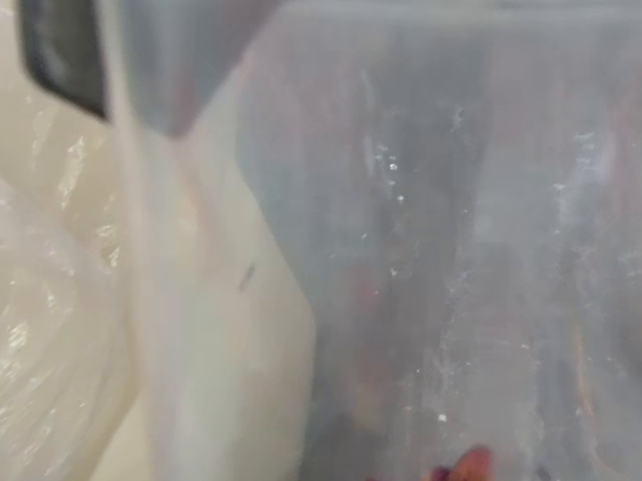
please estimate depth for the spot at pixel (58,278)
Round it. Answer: about 16 centimeters
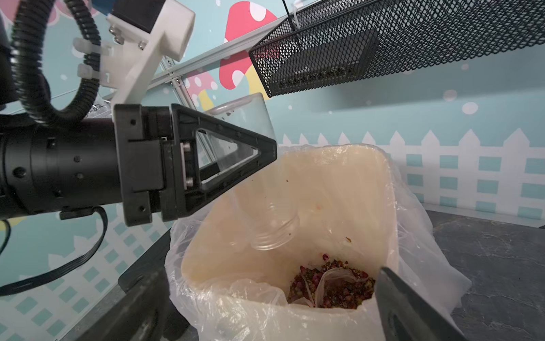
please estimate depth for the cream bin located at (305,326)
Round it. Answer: about 15 centimeters
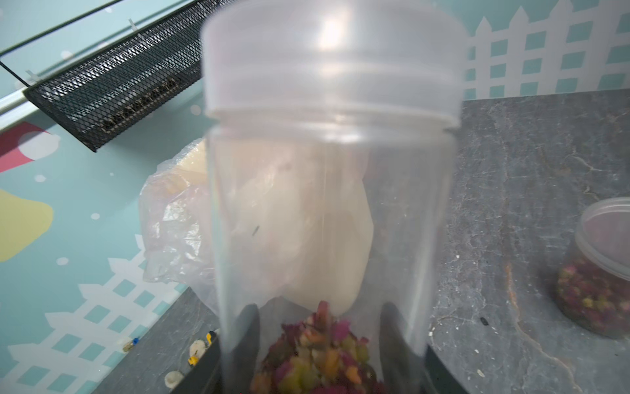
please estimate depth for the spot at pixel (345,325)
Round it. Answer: about 6 centimeters
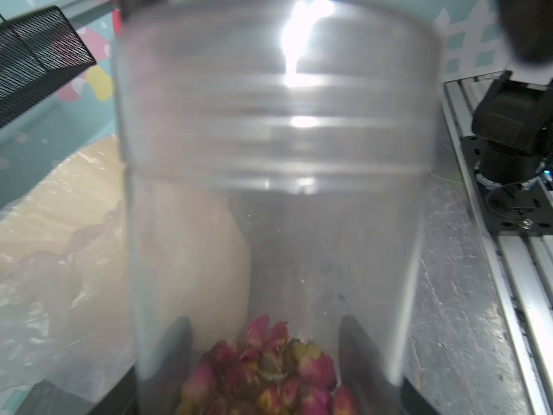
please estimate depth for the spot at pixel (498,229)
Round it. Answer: about 33 centimeters
